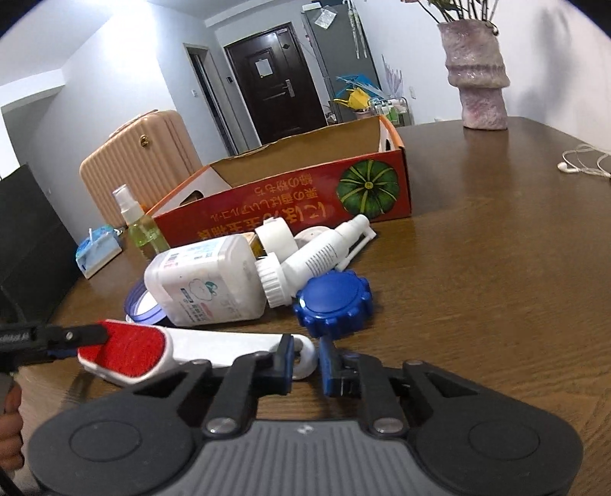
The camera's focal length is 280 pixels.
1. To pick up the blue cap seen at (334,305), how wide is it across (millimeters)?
49 mm
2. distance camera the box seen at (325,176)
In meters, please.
0.243 m
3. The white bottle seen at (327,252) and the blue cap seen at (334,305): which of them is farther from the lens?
The white bottle
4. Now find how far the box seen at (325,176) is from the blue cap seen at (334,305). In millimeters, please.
127 mm
